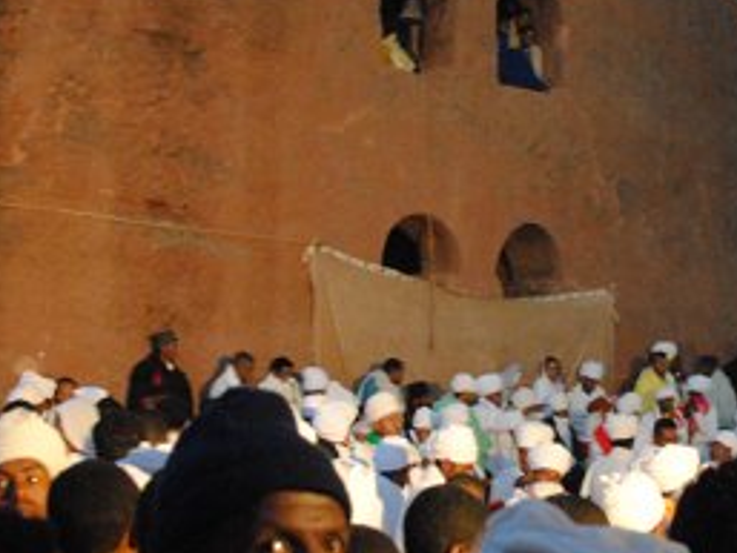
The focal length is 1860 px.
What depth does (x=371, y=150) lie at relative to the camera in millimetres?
16297

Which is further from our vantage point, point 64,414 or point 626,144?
point 626,144

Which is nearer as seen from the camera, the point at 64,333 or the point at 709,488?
the point at 709,488

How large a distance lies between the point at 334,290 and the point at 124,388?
213cm

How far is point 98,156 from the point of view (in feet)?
46.8

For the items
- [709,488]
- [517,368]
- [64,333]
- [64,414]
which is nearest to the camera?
[709,488]

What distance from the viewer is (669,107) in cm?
1976

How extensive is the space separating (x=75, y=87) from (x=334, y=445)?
201 inches

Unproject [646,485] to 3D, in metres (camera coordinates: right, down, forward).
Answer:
(1.12, 0.84, 7.50)

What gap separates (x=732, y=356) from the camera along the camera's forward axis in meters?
20.2

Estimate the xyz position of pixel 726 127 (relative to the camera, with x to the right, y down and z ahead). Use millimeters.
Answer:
(4023, -1671, 20787)

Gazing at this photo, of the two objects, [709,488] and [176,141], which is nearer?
[709,488]

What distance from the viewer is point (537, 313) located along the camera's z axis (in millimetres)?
17414

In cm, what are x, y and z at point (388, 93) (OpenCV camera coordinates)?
(18, -163, 1653)

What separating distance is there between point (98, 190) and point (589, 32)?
6572mm

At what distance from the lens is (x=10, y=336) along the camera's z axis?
1372 centimetres

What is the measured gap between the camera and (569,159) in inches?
725

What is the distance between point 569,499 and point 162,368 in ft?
24.6

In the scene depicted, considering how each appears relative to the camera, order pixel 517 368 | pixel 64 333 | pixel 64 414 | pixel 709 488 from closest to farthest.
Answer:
pixel 709 488 < pixel 64 414 < pixel 64 333 < pixel 517 368

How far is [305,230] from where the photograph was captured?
15.5 meters

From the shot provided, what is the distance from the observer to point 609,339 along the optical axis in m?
18.2

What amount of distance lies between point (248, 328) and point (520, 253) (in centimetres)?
417

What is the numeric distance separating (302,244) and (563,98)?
13.5 ft
